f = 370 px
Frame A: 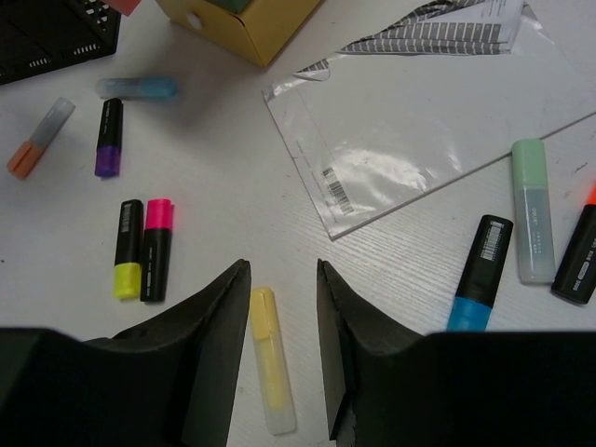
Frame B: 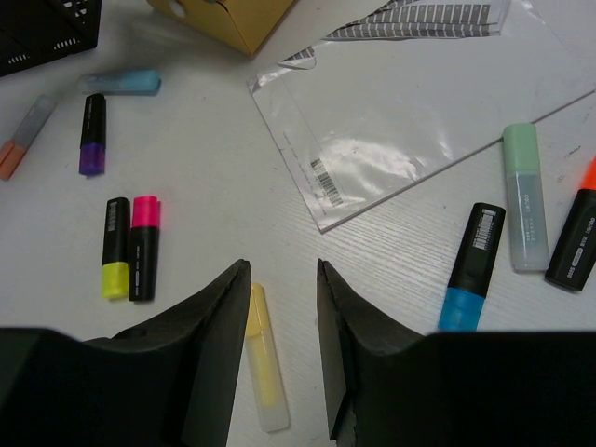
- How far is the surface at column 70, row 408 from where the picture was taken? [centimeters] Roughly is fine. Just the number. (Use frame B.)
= 4
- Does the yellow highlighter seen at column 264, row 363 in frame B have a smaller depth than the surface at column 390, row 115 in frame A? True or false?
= True.
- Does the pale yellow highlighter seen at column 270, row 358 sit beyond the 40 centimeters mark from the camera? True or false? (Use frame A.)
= False.
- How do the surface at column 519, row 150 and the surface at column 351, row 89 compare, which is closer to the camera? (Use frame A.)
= surface at column 519, row 150
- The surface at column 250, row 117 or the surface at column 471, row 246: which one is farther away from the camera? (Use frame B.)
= surface at column 250, row 117
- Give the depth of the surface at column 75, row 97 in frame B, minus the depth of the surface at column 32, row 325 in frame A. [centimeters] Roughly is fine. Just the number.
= 7
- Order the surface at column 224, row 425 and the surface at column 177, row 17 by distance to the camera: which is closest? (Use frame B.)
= surface at column 224, row 425
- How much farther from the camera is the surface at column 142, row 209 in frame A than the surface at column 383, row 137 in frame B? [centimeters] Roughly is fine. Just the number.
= 6
